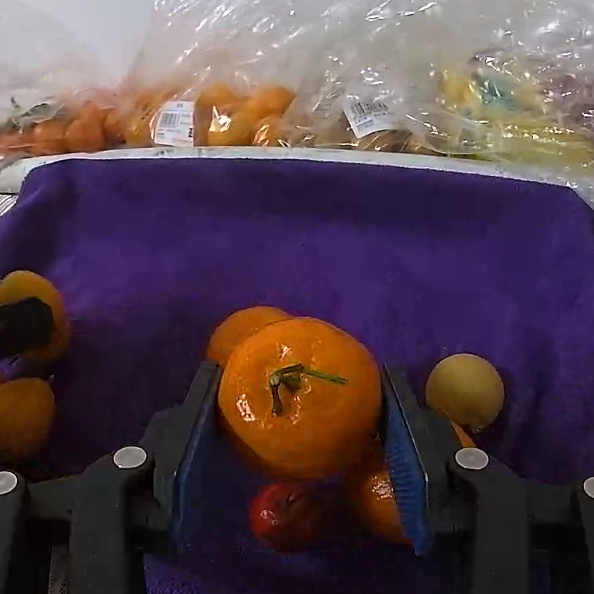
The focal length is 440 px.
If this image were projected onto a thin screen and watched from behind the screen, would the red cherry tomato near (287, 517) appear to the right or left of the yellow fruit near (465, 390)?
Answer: right
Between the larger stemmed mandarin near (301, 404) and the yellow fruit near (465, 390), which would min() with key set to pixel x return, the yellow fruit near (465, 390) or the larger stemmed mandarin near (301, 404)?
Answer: the larger stemmed mandarin
